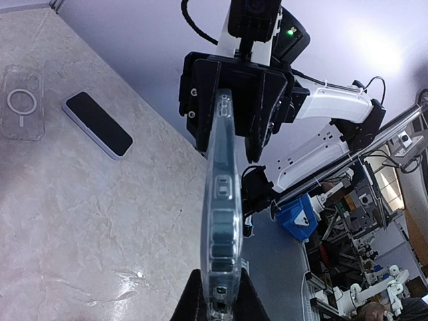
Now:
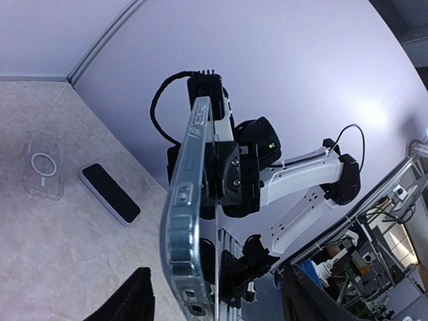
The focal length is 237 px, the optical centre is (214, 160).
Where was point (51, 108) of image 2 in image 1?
[30, 37]
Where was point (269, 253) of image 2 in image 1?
[273, 187]
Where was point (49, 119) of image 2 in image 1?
[28, 50]
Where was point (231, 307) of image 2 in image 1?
hidden
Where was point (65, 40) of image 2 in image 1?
out of view
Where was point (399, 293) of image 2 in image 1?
[384, 236]
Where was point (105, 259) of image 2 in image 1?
[95, 202]
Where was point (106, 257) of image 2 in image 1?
[96, 198]
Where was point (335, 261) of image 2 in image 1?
[329, 196]
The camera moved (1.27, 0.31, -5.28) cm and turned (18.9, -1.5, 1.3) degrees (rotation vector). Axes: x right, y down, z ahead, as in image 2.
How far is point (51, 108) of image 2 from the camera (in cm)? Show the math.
Same point in image 1: (30, 37)
Lens distortion: too large to triangulate
Depth ≈ 47.4 cm
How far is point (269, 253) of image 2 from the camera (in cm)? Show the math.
Same point in image 1: (273, 187)
Lens distortion: too large to triangulate
Depth ≈ 52.8 cm
